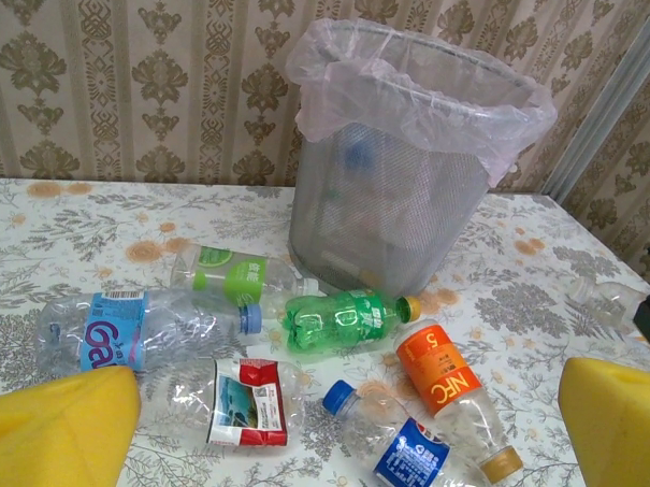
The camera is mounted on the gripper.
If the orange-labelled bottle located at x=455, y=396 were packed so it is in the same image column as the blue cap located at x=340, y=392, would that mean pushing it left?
yes
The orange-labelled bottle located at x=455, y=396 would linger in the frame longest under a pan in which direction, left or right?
right
